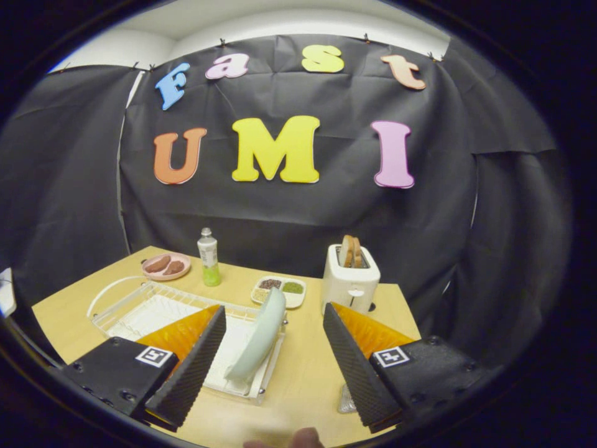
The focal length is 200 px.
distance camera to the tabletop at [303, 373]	27.9 centimeters
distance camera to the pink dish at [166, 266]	62.7 centimeters
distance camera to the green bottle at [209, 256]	56.1 centimeters
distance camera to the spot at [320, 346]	36.7 centimeters
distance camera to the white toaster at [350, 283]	43.7 centimeters
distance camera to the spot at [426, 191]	69.6 centimeters
